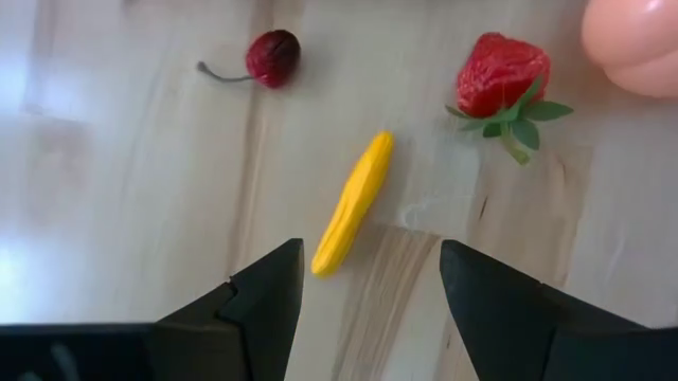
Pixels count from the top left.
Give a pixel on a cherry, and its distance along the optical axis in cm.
(x=273, y=55), 14 cm

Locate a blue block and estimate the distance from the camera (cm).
This image doesn't seem to have a blue block in it.

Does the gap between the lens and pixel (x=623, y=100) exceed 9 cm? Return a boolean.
True

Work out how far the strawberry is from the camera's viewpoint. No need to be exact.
Around 12 cm

